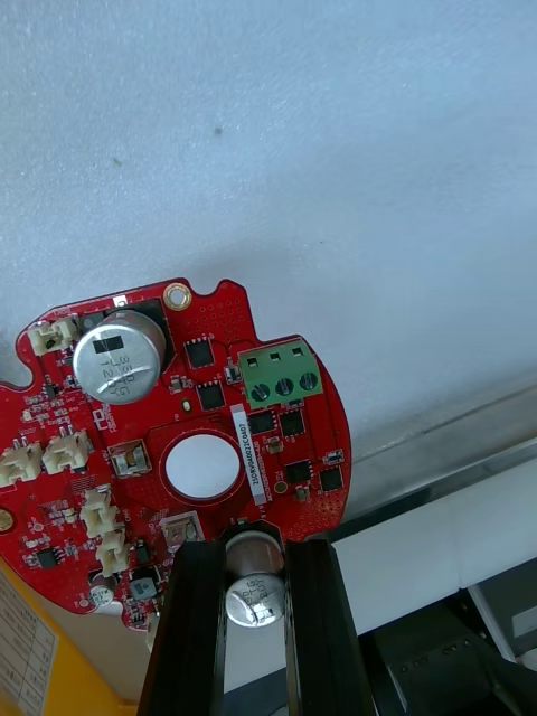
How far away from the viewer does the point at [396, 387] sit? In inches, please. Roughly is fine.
Approximately 8 in.
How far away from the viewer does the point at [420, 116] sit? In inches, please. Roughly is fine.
Approximately 6 in.
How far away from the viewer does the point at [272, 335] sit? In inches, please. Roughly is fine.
Approximately 7 in.
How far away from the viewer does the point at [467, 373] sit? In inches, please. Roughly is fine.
Approximately 8 in.
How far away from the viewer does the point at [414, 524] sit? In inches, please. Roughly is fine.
Approximately 10 in.
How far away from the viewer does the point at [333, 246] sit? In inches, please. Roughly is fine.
Approximately 7 in.
